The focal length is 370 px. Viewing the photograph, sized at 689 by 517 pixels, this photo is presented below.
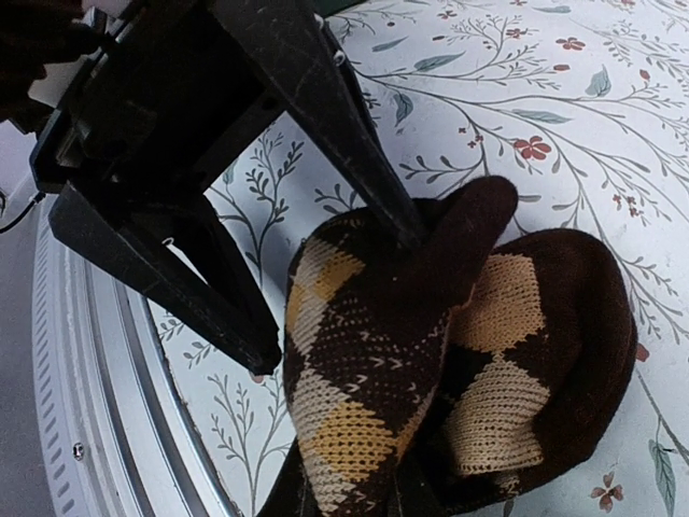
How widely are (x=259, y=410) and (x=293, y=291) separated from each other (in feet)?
0.194

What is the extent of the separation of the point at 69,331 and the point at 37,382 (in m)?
0.052

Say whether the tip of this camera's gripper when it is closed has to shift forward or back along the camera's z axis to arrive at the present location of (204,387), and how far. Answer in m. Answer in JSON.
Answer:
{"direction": "forward", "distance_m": 0.046}

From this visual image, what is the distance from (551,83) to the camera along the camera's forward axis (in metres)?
0.152

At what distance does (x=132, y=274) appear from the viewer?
0.085 meters

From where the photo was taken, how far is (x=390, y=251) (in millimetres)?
86

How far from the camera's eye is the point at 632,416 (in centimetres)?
8.0

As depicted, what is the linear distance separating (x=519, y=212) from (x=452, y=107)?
0.070 meters

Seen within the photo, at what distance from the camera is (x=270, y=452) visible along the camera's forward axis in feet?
0.381

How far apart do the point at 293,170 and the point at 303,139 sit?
0.076ft

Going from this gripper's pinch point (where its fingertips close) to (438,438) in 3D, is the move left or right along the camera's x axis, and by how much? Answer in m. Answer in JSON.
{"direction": "right", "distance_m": 0.022}

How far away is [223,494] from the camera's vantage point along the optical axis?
0.113 m

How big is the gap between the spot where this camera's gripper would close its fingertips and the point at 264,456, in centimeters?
4.3

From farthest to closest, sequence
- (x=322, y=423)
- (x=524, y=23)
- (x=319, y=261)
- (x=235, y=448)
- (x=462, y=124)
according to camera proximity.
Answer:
1. (x=524, y=23)
2. (x=462, y=124)
3. (x=235, y=448)
4. (x=319, y=261)
5. (x=322, y=423)

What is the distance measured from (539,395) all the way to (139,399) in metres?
0.167

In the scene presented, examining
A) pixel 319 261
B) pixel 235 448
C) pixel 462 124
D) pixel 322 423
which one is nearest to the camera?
pixel 322 423

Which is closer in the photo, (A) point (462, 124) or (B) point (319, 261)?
(B) point (319, 261)

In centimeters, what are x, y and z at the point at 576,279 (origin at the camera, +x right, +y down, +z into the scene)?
(6.2, 0.6, 8.5)

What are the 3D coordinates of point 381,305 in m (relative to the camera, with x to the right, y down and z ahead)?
(0.008, 0.011, 0.079)

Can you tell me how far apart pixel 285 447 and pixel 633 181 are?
0.546 ft

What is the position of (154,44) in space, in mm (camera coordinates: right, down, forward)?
(-45, -50, 69)

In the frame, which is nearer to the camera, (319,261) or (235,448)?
(319,261)

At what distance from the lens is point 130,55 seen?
0.070 m

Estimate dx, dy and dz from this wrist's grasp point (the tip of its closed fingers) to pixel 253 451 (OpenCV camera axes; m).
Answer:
(-0.035, 0.019, 0.025)

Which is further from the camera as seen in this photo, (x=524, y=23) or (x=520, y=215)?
(x=524, y=23)

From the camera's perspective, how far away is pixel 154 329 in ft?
0.544

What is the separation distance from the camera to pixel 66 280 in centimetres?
22.5
